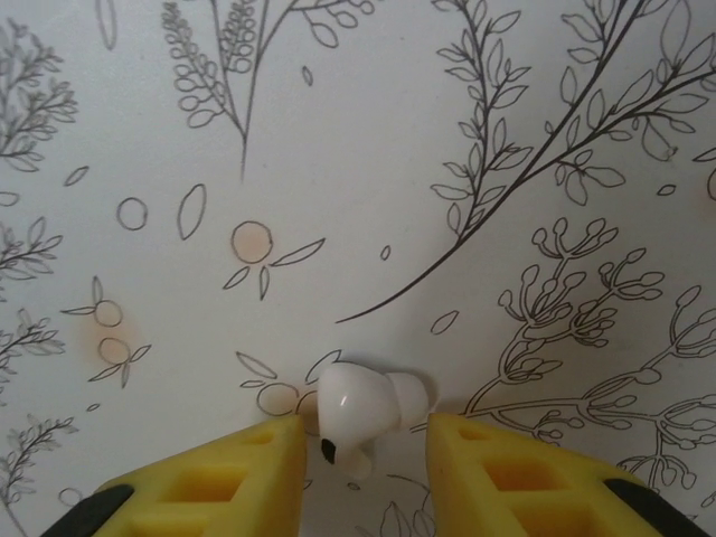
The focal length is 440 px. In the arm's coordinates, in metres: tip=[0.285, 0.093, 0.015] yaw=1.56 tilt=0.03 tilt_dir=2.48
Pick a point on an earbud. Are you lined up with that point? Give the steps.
Earbud: pixel (366, 403)
Where the gripper would land: (366, 434)
Error right in the picture: about 0.000 m
Error up in the picture: about 0.012 m
Picture right, in the arm's axes = (cos(yaw), sin(yaw)) = (cos(1.56), sin(1.56)) = (0.011, 1.000)
Picture up, in the arm's axes = (-sin(yaw), cos(yaw)) = (-1.000, 0.011)
Move = error right * picture right + error up * picture up = 0.000 * (0.011, 1.000) + 0.012 * (-1.000, 0.011) = (-0.012, 0.000) m
Target = tip + move = (0.285, 0.093) + (-0.012, 0.000) = (0.273, 0.093) m
Distance to move = sqrt((-0.012)^2 + 0.000^2) = 0.012 m
Lined up (within 0.02 m)? 0.012 < 0.02, so yes
